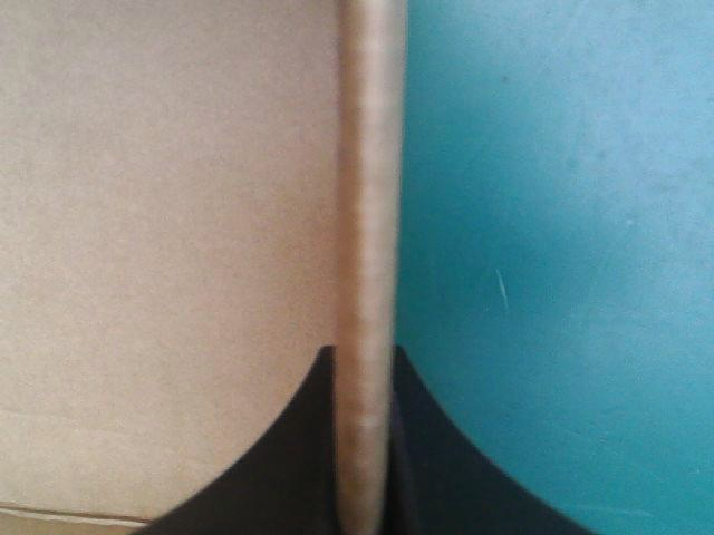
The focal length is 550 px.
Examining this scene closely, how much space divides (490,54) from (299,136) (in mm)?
53

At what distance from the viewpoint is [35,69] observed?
15.7cm

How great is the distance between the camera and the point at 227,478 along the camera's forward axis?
71mm

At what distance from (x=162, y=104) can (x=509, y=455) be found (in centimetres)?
14.2

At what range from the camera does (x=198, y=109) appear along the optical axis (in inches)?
5.98

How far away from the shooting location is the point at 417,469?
0.242 ft

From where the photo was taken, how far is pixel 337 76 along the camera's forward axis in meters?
0.143

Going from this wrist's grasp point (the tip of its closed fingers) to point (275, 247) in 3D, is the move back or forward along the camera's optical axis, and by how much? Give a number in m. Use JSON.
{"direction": "forward", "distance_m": 0.036}

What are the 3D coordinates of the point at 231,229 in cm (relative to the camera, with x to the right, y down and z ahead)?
(-3.6, -0.4, 15.9)

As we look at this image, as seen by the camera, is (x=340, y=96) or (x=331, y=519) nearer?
(x=331, y=519)

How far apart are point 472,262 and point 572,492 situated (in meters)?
0.076

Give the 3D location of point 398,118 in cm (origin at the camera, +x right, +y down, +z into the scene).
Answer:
(1.1, -3.2, 14.4)

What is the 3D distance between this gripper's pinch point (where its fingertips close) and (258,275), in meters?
0.054

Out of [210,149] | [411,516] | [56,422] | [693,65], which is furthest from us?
[56,422]

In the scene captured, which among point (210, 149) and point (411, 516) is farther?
point (210, 149)

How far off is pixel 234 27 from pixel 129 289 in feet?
0.278

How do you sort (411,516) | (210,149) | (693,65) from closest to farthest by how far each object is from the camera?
(411,516) → (693,65) → (210,149)

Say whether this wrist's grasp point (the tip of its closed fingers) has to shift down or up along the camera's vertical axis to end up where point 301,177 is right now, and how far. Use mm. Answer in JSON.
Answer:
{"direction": "up", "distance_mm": 50}

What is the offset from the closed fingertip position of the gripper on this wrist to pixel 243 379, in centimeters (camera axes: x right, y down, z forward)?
(-3.6, 1.1, 4.9)

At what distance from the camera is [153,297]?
0.557 ft

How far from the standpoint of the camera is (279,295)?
0.531 ft

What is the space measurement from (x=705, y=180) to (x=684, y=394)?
0.058 metres

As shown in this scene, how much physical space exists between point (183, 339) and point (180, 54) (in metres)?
0.084

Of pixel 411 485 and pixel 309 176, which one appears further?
pixel 309 176

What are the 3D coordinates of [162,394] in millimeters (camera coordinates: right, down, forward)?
(-62, 49, 179)

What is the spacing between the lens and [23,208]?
6.69 inches

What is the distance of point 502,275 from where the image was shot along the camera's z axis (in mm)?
150
